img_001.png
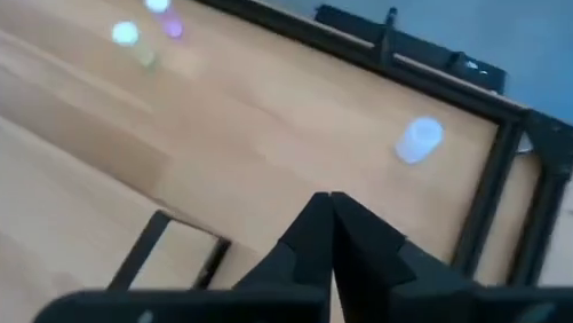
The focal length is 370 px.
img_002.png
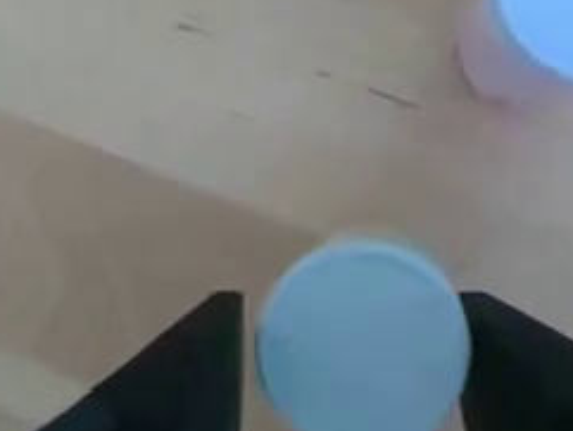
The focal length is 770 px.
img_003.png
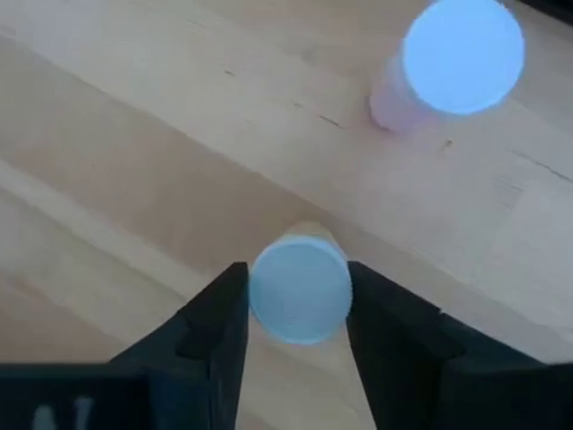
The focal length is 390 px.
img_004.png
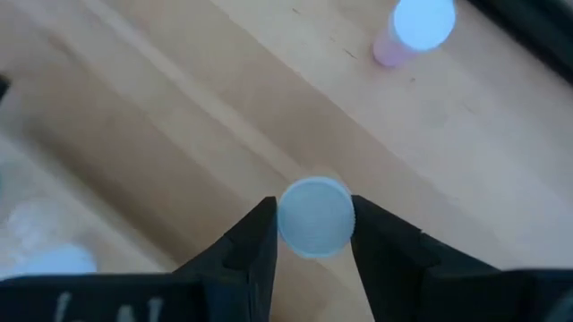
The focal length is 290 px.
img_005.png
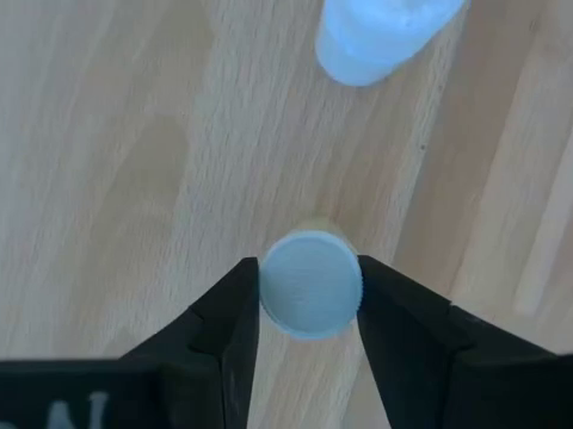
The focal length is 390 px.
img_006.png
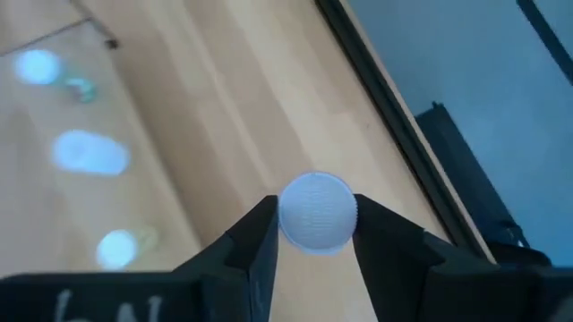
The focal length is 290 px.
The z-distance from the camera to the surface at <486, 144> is 1.222 metres.
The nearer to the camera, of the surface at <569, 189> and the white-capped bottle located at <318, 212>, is the white-capped bottle located at <318, 212>.
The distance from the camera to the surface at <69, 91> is 0.288 metres.
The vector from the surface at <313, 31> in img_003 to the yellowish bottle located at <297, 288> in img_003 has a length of 0.101 metres.
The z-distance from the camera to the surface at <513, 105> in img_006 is 1.247 metres.
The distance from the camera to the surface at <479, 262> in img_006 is 0.062 metres.
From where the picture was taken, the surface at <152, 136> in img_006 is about 0.332 metres away.
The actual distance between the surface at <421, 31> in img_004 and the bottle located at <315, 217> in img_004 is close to 0.096 metres.
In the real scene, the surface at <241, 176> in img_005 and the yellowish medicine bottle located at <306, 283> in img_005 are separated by 0.073 metres, point to point.
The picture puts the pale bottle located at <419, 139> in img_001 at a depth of 0.355 metres.
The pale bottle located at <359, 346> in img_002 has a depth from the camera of 0.096 metres.
